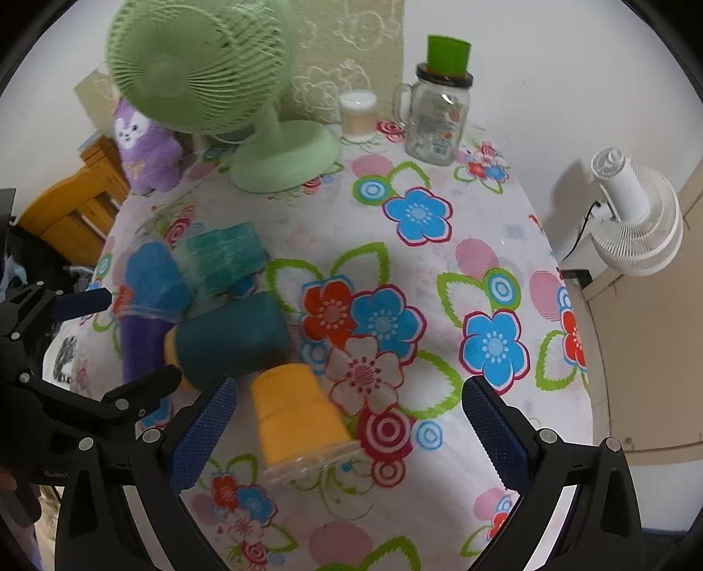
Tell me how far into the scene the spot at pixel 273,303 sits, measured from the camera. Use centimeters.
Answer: Approximately 22.3 centimeters.
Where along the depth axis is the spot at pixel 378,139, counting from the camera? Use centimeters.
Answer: The depth is 37.3 centimeters.
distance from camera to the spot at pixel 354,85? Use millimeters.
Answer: About 339 millimeters.
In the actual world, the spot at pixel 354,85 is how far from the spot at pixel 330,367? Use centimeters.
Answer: I'd say 42.4 centimeters.
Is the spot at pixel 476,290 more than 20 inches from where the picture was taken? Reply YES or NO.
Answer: NO
